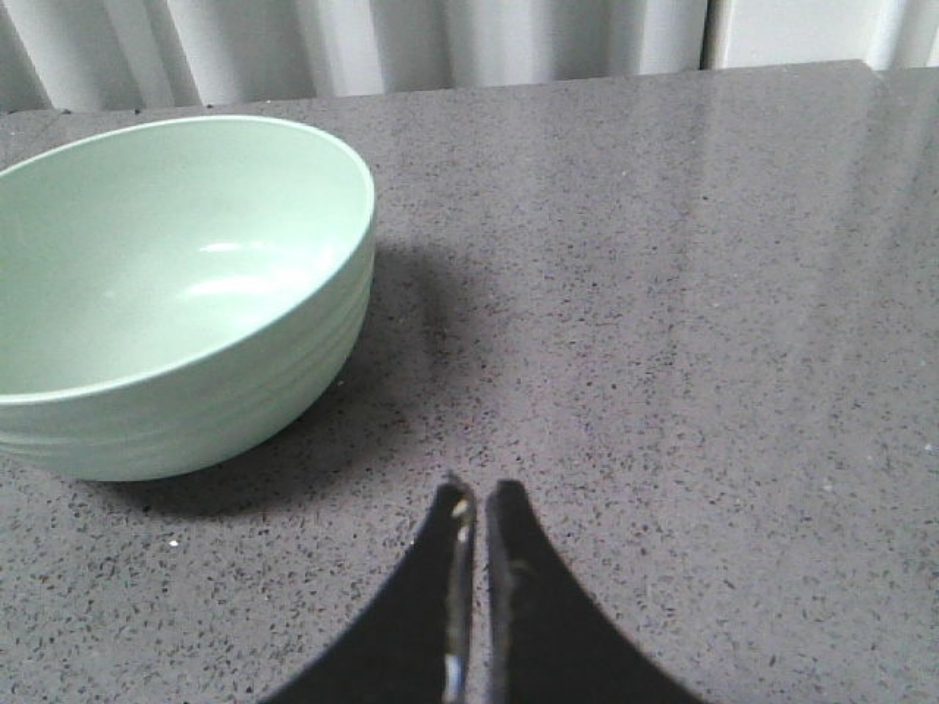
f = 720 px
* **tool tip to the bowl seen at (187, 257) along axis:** 0.28 m
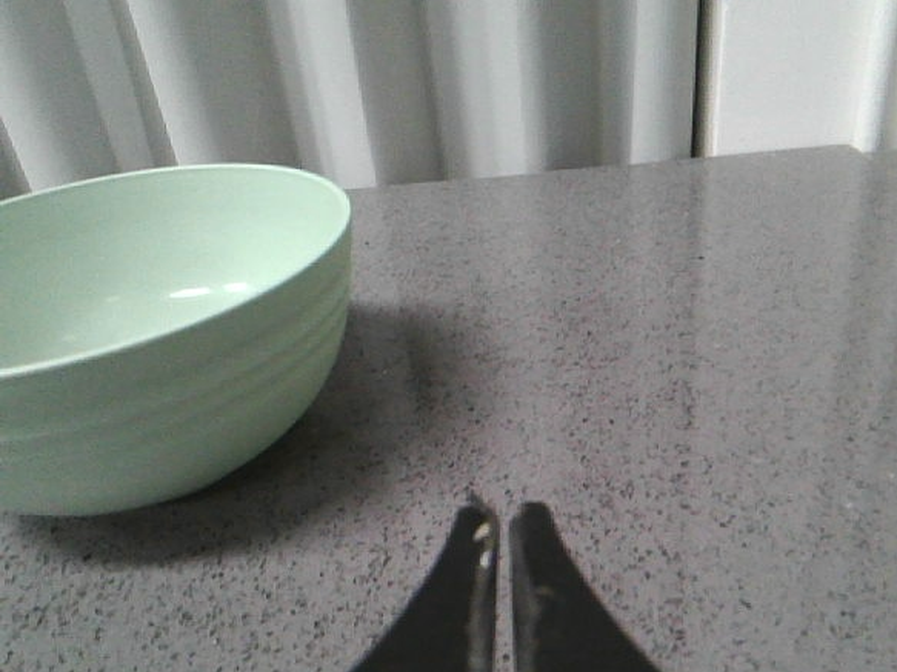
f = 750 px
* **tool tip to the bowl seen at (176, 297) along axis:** 0.28 m
